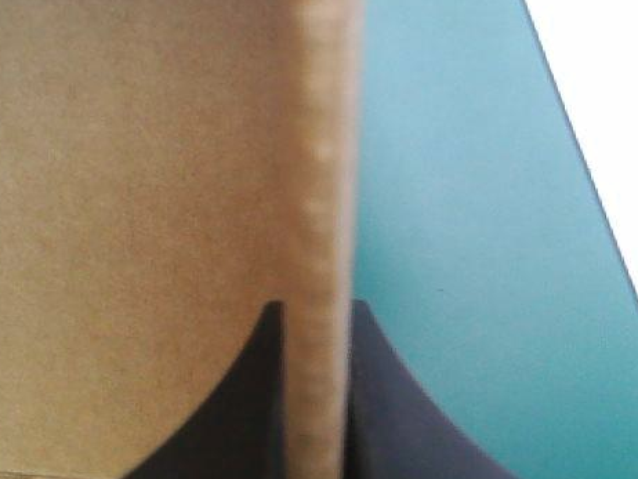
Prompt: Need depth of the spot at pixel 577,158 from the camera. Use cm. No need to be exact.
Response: 30 centimeters.

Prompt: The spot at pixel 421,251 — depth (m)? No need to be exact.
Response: 0.30 meters.

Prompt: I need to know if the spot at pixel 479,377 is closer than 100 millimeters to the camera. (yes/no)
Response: No.

